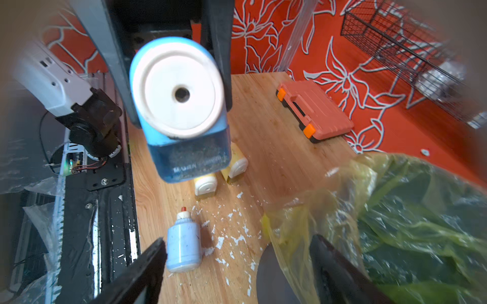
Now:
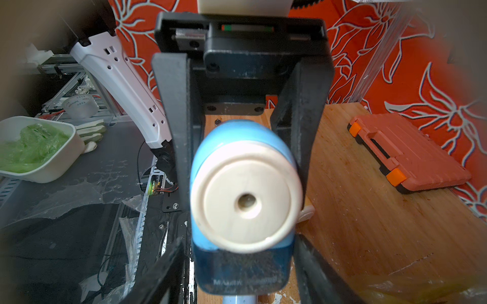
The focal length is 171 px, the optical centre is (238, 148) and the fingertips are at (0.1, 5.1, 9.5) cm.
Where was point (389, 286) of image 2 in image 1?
[296, 201]
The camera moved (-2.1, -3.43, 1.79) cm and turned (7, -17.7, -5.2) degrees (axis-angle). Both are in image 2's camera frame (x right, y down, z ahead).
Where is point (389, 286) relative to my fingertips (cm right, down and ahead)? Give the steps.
In image 1: (296, 201)
Lens distortion: small, but non-square pixels can throw off triangulation
Estimated depth ≈ 22.3 cm
Right of the camera ≈ 19.9 cm
Down from the camera ≈ 16.9 cm
From the fingertips = (right, down, depth) - fingertips = (19.9, 16.9, 22.3) - (0.1, 5.1, 9.5) = (19.8, 11.8, 12.8) cm
Is that point where the fingertips would close? no
